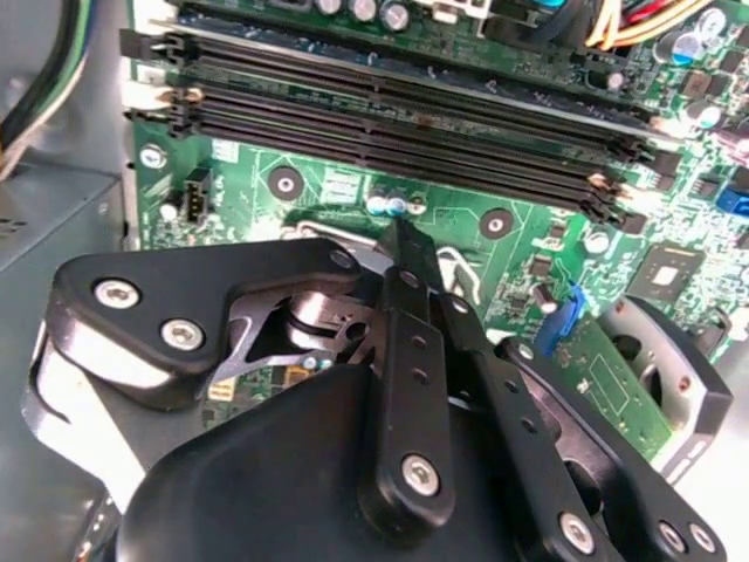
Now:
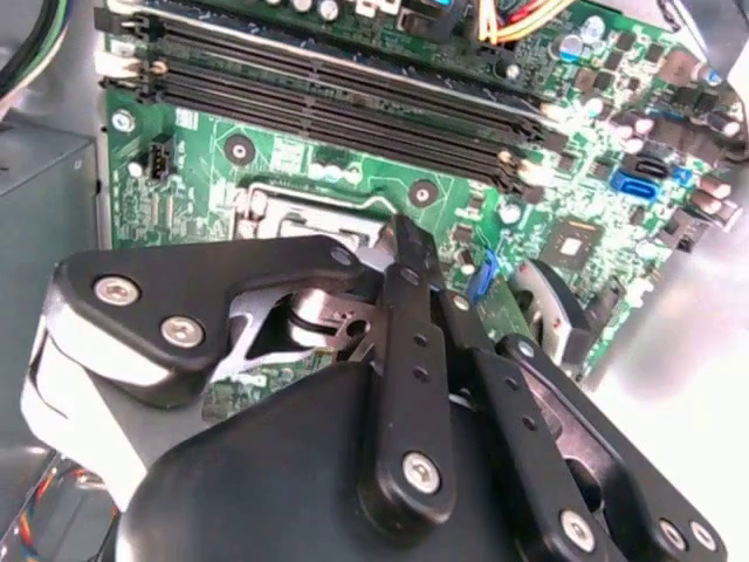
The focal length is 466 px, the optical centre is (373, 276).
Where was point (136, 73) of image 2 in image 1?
[168, 103]
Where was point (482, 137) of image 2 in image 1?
[569, 158]
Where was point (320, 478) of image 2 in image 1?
on the gripper
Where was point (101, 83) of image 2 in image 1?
[127, 115]
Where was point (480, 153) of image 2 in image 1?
[567, 177]
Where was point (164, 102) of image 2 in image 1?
[200, 134]
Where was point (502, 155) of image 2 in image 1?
[594, 177]
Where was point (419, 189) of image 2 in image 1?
[492, 218]
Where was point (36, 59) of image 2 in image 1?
[54, 91]
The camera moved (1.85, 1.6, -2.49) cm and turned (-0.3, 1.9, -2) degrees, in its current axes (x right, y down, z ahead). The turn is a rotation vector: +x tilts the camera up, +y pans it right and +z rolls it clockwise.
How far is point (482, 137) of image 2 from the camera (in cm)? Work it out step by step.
In image 1: (569, 158)
Lens distortion: small
Without the rotation = (569, 158) rotated by (0.3, -1.9, 2) degrees = (555, 164)
Parallax in x = 555 − 482 = 73 px
Pixels from centre = 555 − 373 = 182 px
Depth = (focal length × move right − pixels from centre × move ahead) / parallax = (466 × 1.85 − 182 × (-2.49)) / 73 = (862.1 − (-453.18)) / 73 = 1315.28 / 73 = 18.0 cm
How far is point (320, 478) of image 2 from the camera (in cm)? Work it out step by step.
In image 1: it moves with the camera, so can't triangulate
Depth by eye ≈ 6.5 cm
